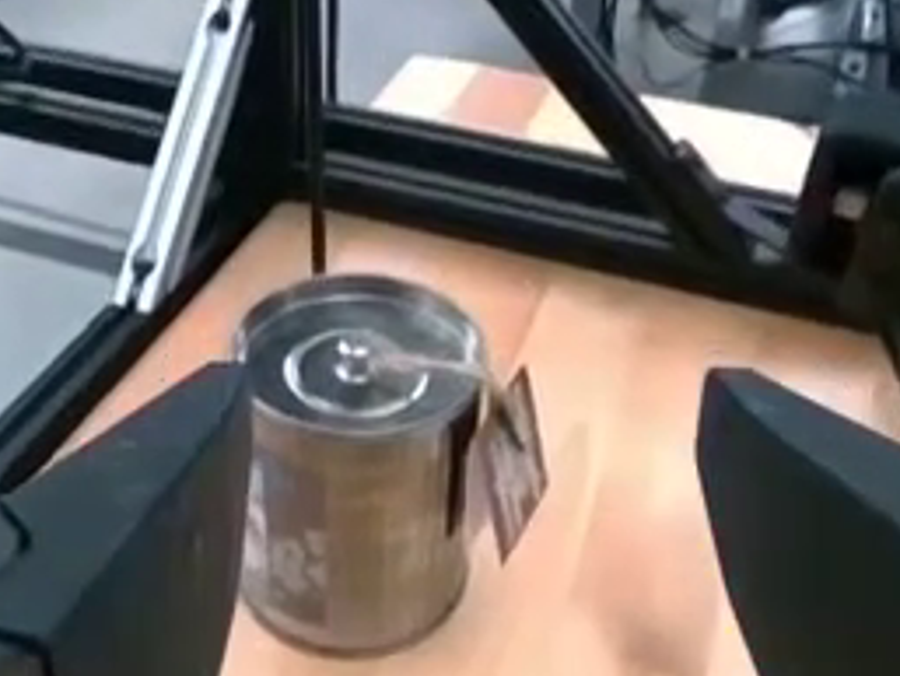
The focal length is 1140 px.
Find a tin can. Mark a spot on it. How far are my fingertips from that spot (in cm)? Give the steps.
Where the fingertips would meet: pixel (493, 414), depth ≈ 10.9 cm
Tin can: pixel (362, 348), depth ≈ 32.8 cm
Forward = object depth - fingertip depth = 32.8 - 10.9 = 21.9 cm
Right of the fingertips ≈ -1.7 cm
Down from the fingertips ≈ 1.8 cm
Total distance = √(forward² + right² + down²) = √(21.9² + (-1.7)² + 1.8²) = 22.0 cm
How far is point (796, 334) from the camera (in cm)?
48.5
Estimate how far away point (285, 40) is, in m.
0.523
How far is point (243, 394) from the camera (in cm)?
10.0
